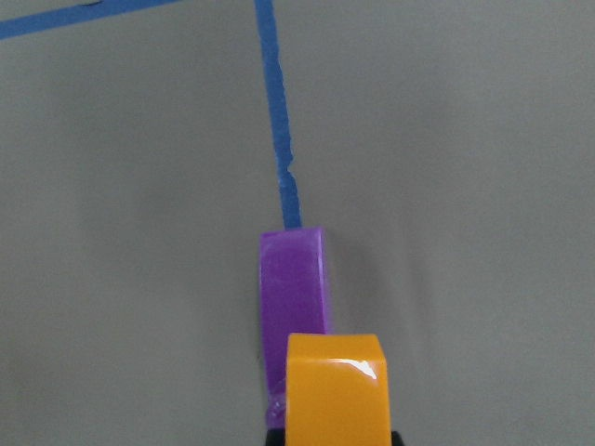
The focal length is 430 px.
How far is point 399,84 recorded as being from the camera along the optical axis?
220 mm

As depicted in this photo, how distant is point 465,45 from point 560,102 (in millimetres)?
54

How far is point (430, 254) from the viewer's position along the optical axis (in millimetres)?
222

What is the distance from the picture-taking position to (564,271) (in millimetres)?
214

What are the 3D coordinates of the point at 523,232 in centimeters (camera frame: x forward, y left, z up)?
(21.5, -11.3, -0.6)

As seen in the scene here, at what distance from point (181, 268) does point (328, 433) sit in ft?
0.47

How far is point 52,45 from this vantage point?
244mm

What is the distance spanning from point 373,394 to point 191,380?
0.15 m

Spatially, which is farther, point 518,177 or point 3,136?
point 3,136

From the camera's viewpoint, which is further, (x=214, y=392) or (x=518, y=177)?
(x=214, y=392)

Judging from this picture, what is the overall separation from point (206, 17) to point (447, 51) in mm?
127

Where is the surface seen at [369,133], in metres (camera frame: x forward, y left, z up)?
(0.223, -0.037, 0.046)

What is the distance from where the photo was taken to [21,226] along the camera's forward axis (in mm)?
253

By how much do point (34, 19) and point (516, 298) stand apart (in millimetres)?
305

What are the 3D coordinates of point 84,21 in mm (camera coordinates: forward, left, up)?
(241, 121, 112)

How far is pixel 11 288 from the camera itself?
0.26 m

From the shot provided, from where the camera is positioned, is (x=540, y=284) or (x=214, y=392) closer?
(x=540, y=284)

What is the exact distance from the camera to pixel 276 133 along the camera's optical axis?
23.0 centimetres

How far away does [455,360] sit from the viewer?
0.22 m

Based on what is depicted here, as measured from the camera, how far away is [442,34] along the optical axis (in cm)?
21.5

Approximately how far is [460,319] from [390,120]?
109 mm
